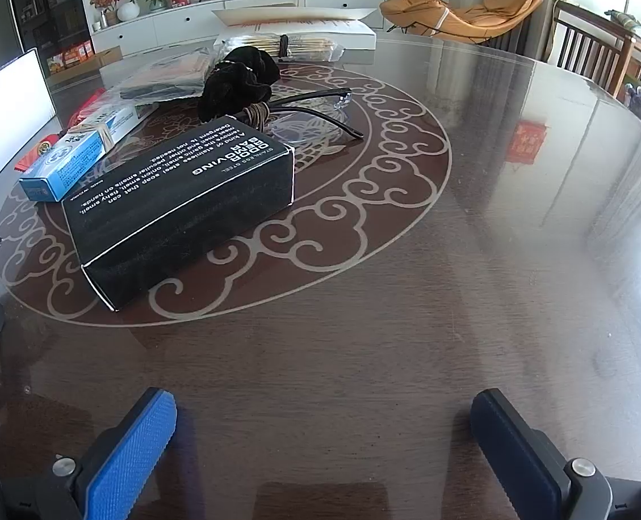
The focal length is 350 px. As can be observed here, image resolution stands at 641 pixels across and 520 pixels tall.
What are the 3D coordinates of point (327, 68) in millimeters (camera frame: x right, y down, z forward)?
(8, -206, 336)

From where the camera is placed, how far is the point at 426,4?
1444 mm

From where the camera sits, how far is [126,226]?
0.401ft

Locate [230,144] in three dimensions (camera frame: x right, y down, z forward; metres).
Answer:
(-0.043, -0.056, 0.158)

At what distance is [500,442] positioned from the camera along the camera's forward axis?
0.082m

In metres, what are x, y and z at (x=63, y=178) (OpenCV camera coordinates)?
(-0.179, -0.062, 0.193)

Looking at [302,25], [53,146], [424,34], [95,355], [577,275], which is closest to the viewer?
[95,355]

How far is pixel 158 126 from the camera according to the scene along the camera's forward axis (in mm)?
257

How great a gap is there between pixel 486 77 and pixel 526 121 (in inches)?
4.85

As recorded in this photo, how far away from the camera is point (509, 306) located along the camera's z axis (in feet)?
0.457

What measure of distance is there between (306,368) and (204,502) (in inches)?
2.39

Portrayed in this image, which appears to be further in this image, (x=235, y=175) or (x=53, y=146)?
(x=53, y=146)

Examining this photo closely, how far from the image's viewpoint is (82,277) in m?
0.151

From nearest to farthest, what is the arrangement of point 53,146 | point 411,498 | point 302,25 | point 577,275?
point 411,498 < point 577,275 < point 53,146 < point 302,25

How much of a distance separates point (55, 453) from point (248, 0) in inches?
115.29

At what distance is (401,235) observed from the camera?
16.7 cm

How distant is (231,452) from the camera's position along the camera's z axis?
101mm

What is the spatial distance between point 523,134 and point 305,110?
0.188 metres

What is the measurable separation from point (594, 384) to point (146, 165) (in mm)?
230

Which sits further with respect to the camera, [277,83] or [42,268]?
[277,83]

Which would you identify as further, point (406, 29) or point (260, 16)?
point (406, 29)

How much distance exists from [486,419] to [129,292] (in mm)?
147

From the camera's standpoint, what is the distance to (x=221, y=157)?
15.0 cm
